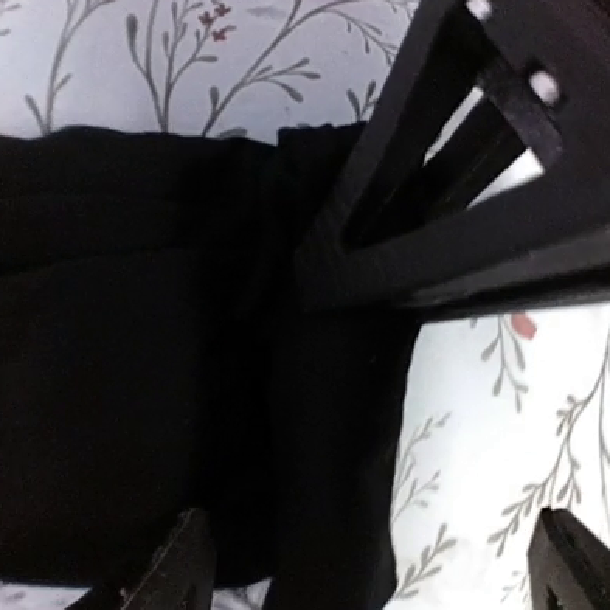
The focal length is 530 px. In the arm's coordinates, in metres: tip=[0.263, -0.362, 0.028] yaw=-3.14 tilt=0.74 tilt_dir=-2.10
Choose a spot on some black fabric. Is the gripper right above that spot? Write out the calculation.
Black fabric: pixel (104, 363)
Where the gripper would land: (352, 524)
Error right in the picture ≈ -0.051 m
Error up in the picture ≈ 0.033 m
Picture right, in the arm's axes = (cos(yaw), sin(yaw)) = (cos(-3.14), sin(-3.14)) = (-1.000, -0.002)
Picture up, in the arm's axes = (-sin(yaw), cos(yaw)) = (0.002, -1.000)
Move = error right × picture right + error up × picture up = -0.051 × (-1.000, -0.002) + 0.033 × (0.002, -1.000) = (0.051, -0.033) m
New position = tip + move = (0.263, -0.362) + (0.051, -0.033) = (0.314, -0.395) m
Length of the move = √(0.051² + (-0.033)²) = 0.061 m
Lined up (within 0.02 m)? 0.061 ≥ 0.02, so no
